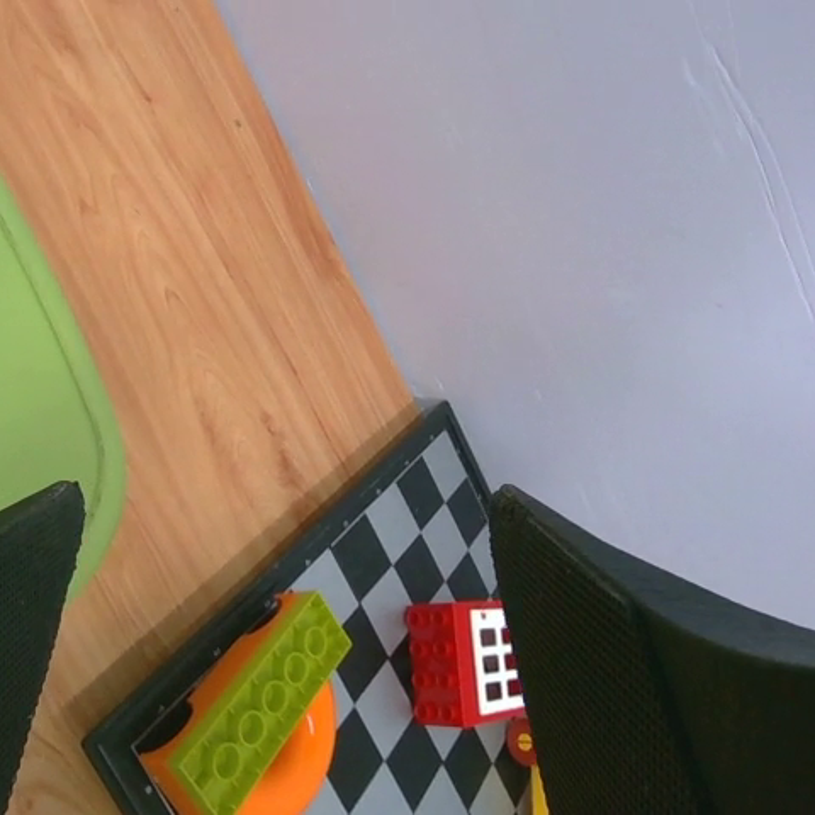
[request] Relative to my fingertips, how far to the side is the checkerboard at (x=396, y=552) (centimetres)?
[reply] right 5.4
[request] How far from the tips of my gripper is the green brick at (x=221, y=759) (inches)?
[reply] 7.0
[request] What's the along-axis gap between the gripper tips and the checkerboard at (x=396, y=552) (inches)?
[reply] 5.0
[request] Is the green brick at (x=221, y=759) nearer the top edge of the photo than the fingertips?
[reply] no
